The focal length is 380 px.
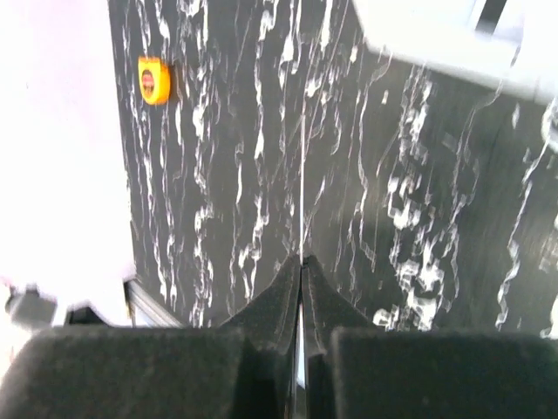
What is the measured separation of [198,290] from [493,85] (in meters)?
0.512

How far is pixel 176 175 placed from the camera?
1.942 ft

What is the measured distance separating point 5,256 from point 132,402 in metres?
0.782

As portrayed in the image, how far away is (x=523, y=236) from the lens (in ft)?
0.832

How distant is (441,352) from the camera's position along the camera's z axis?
0.101 ft

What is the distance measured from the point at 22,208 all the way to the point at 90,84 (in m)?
0.238

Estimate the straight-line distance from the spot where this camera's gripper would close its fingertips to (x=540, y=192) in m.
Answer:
0.194

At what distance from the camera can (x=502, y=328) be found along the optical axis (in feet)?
0.908

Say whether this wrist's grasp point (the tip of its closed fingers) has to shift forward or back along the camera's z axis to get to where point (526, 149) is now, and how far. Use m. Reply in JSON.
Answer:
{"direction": "forward", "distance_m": 0.093}

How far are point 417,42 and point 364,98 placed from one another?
0.087 metres

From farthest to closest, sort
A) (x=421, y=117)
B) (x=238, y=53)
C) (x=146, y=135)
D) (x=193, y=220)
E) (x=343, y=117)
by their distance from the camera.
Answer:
(x=146, y=135)
(x=193, y=220)
(x=238, y=53)
(x=343, y=117)
(x=421, y=117)

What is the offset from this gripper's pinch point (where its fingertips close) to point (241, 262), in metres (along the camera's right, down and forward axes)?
(-0.058, 0.050, 0.364)

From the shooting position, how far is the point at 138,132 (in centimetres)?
65.8

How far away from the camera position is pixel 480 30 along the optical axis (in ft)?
0.794

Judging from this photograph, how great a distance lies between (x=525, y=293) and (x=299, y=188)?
0.229 metres

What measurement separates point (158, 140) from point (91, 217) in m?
0.247

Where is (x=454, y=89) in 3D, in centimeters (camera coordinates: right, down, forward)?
(12.9, -8.8, 26.8)

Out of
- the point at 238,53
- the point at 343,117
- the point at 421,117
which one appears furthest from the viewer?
the point at 238,53

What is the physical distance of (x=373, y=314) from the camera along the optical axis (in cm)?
36.7

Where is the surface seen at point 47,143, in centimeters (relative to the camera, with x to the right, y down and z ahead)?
(-38.4, -10.9, 65.4)

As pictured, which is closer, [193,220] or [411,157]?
[411,157]

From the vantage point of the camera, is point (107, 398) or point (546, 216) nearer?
point (107, 398)

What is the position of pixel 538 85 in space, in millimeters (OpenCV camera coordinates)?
(152, -72, 210)

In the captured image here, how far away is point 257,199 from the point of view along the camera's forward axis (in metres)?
0.460

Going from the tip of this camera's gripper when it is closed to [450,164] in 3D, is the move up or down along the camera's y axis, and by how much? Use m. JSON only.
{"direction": "up", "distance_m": 0.055}

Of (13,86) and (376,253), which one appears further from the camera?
(13,86)

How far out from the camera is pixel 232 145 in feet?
1.556
